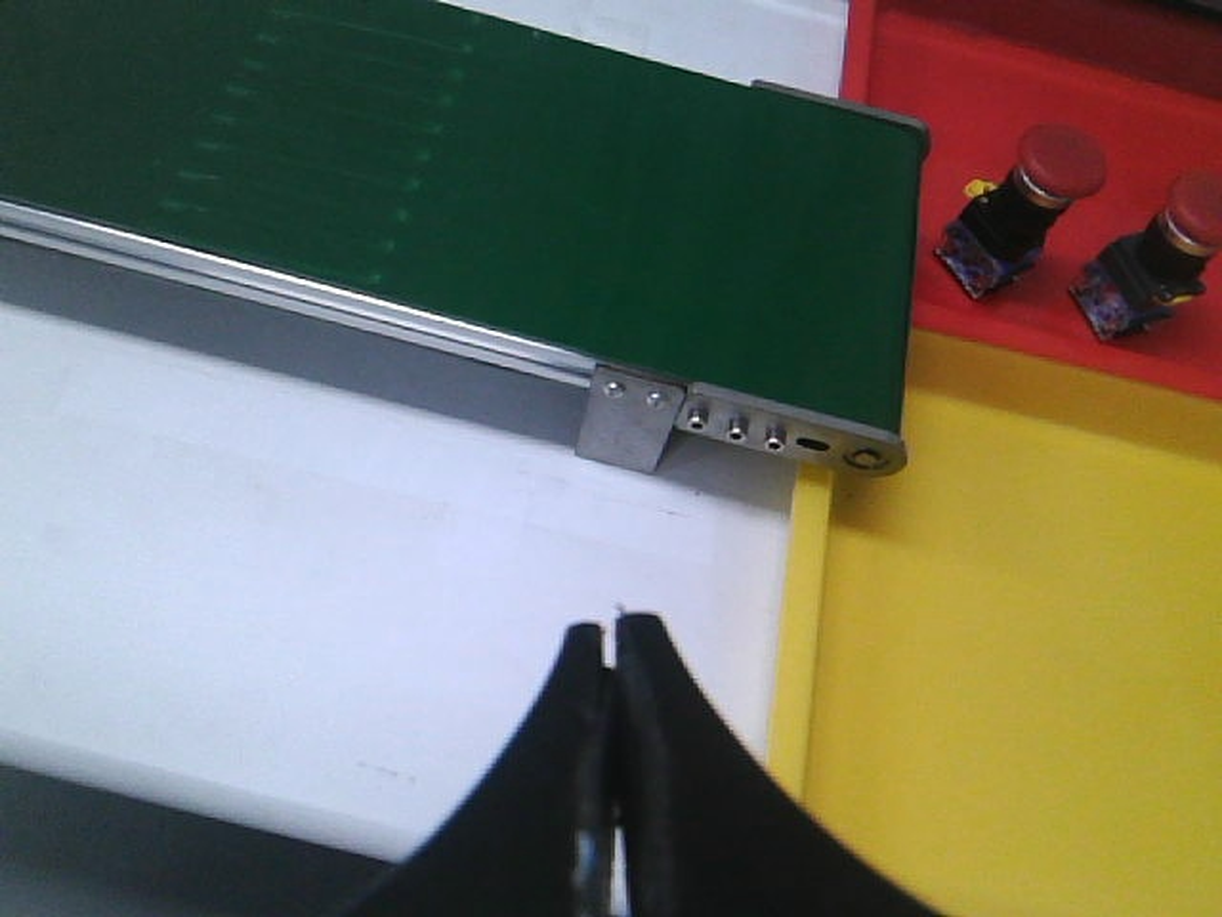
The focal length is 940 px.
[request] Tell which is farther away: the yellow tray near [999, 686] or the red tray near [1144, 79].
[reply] red tray
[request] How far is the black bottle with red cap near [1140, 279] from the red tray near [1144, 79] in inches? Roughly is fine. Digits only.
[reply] 8
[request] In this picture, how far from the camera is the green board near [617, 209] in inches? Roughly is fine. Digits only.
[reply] 14
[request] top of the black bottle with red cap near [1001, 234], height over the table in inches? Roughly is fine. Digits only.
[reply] 3
